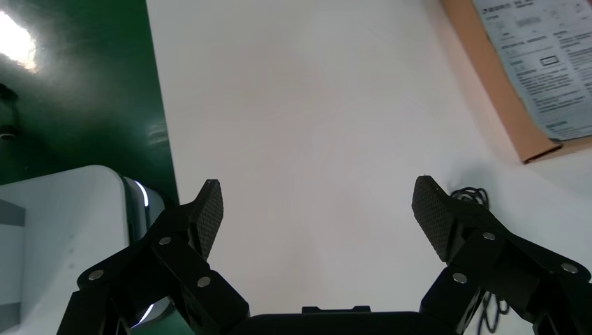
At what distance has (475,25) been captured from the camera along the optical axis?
0.347m

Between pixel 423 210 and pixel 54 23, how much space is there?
1640 mm

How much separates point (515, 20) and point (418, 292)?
35.8 cm

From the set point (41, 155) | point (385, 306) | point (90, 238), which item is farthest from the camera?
point (41, 155)

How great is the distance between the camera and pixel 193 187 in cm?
32.9

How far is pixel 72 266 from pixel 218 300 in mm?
755

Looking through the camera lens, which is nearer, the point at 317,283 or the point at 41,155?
the point at 317,283

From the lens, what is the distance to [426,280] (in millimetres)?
303

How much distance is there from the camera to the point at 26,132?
1.091 meters

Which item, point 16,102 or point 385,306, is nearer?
point 385,306

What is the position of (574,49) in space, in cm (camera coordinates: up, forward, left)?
(14.8, 37.0, -33.9)

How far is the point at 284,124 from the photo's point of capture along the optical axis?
0.352 metres

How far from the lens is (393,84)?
0.366 m

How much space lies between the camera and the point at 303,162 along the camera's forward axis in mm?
338

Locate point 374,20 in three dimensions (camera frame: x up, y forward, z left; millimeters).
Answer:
(195, 392, -99)

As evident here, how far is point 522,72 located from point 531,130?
95 mm

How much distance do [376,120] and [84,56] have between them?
1.310 meters

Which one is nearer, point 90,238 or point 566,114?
point 566,114

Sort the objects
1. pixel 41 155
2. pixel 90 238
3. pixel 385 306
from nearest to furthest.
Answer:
pixel 385 306 < pixel 90 238 < pixel 41 155

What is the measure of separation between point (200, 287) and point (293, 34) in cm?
37.0

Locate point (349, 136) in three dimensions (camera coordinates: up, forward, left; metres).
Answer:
(0.039, 0.348, -0.059)

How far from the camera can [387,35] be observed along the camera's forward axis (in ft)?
1.264

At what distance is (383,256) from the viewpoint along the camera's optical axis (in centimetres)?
31.0
